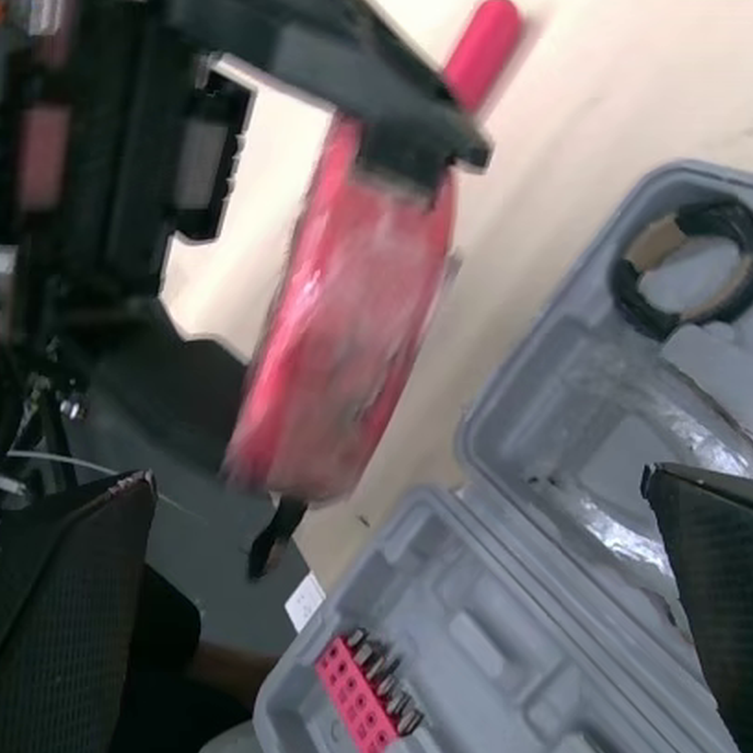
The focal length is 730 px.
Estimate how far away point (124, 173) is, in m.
0.14
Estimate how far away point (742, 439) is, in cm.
19.3
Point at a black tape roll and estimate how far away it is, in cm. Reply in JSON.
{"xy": [728, 220], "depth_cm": 21.0}
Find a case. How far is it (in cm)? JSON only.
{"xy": [520, 595], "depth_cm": 21.3}
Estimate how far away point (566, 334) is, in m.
0.24
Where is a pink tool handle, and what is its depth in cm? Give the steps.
Pixel: (492, 35)
Endpoints: (460, 39), (505, 64)
Apparent size = √((505 - 460)² + (64 - 39)²) = 51 px
Physical size ≈ 2.4 cm
Depth = focal length · physical size / apparent size = 730 · 2.4 / 51 = 34.4 cm
